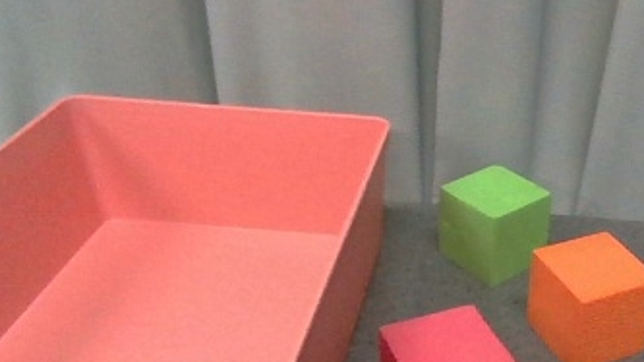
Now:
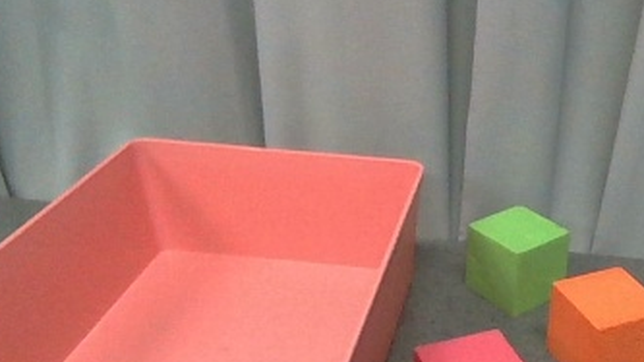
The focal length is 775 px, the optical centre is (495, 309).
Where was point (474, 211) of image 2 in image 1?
[448, 171]
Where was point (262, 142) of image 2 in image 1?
[213, 96]
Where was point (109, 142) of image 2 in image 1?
[45, 98]
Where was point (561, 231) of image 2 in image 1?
[542, 192]
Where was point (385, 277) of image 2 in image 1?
[347, 247]
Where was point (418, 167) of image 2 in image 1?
[384, 124]
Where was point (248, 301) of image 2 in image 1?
[201, 273]
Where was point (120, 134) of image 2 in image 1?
[57, 89]
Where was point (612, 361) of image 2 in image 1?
[598, 335]
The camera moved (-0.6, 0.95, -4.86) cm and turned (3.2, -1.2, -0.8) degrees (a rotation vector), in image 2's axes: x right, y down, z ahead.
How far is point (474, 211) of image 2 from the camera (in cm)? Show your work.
Match in image 1: (448, 171)
Lens distortion: small
Corrected for the turn = (448, 171) rotated by (-3.2, 1.2, 0.8) degrees = (466, 215)
Disparity in x = 466 - 474 = -8 px, too small to triangulate
Depth: about 70.8 cm
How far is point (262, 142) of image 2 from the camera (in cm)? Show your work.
Match in image 1: (213, 96)
Lens distortion: small
Corrected for the turn = (213, 96) rotated by (-3.2, 1.2, 0.8) degrees = (238, 140)
Disparity in x = 238 - 262 = -24 px
Pixels from centre = 238 - 495 = -257 px
Depth = (focal length * move right - pixels from centre * move ahead) / disparity = (775 * (-0.6) - (-257) * (-4.86)) / (-24) = (-465 - 1249.02) / (-24) = -1714.02 / (-24) = 71.4 cm
